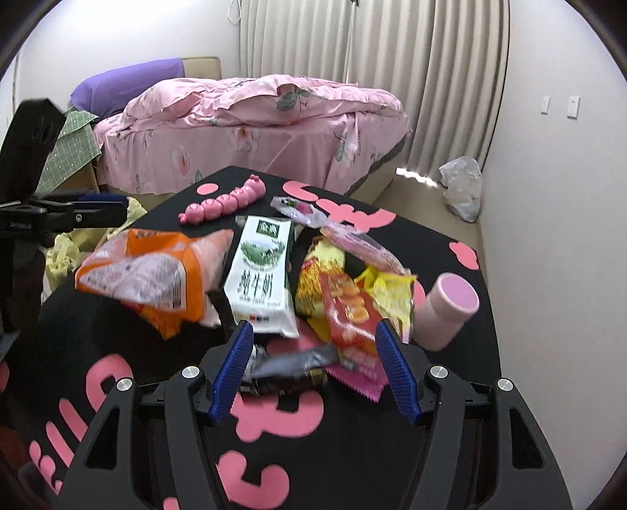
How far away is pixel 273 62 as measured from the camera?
1.895 metres

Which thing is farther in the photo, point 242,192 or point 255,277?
point 242,192

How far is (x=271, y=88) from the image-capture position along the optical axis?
41.4 cm

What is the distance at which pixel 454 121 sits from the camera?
153.1 cm

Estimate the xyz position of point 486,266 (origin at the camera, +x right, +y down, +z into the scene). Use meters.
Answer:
(0.898, 0.018, 1.035)

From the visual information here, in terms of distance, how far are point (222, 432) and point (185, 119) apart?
0.797 metres

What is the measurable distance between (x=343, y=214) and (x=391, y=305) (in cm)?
20.9

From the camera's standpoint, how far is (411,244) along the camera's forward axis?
1.178ft

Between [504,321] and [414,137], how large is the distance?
174.2cm

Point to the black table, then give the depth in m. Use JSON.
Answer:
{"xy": [118, 337], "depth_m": 0.165}

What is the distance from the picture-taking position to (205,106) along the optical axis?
0.579 metres

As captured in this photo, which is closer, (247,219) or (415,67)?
(247,219)

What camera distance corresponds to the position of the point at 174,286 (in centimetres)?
15.5

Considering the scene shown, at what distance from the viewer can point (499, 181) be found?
1.146 metres

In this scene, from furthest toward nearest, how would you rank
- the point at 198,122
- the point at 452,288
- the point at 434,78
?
the point at 434,78
the point at 198,122
the point at 452,288

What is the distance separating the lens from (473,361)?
8.29 inches

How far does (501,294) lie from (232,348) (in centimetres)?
105.8

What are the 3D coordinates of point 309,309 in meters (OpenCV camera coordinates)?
(-0.004, 0.038, 0.199)
